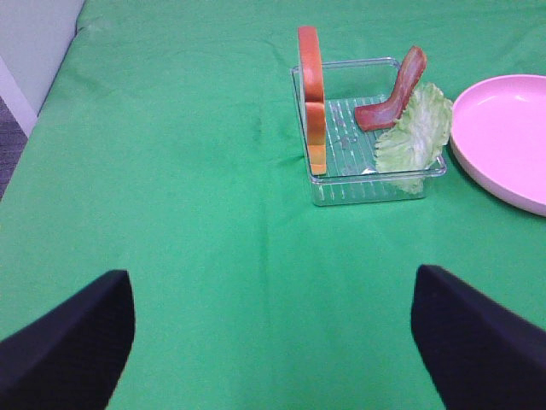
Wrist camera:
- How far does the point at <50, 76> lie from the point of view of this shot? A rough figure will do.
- roughly 23 in
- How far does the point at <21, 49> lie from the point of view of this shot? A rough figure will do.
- roughly 21 in
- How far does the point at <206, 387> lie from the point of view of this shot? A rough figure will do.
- roughly 13 in
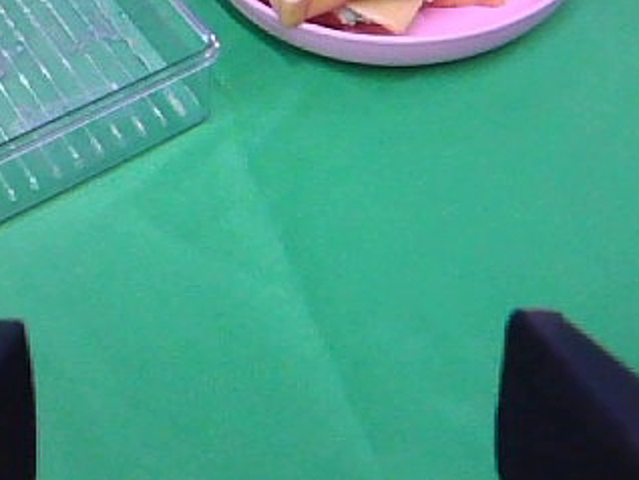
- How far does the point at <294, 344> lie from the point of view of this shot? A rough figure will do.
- roughly 16 in
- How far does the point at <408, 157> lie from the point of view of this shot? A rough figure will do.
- roughly 18 in
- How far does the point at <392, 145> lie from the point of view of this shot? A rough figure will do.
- roughly 18 in
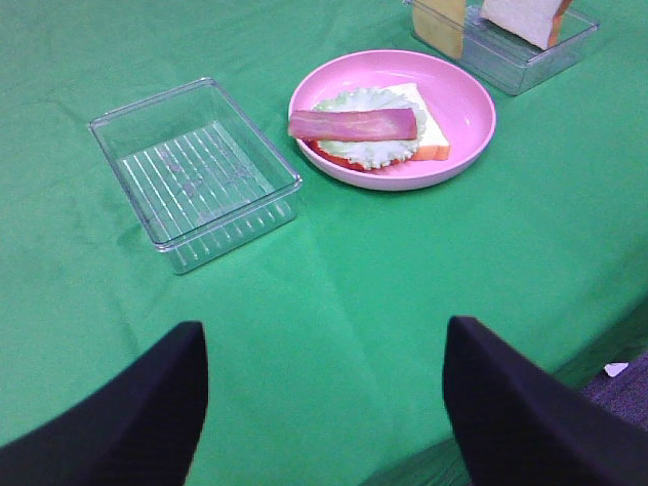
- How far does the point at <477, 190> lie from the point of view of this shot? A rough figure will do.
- roughly 19 in
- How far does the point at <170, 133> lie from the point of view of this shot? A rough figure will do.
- roughly 21 in
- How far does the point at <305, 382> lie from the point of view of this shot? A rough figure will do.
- roughly 15 in
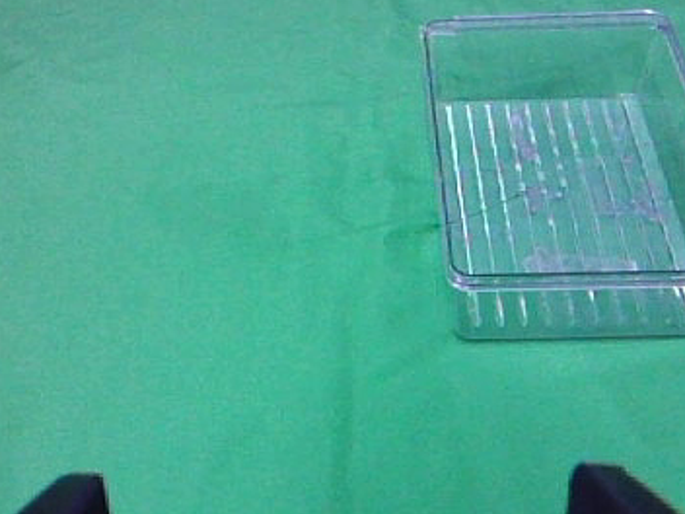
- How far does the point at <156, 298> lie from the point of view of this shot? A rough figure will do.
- roughly 18 in
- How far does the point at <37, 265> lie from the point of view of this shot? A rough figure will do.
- roughly 19 in
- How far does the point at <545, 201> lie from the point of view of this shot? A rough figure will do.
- roughly 20 in
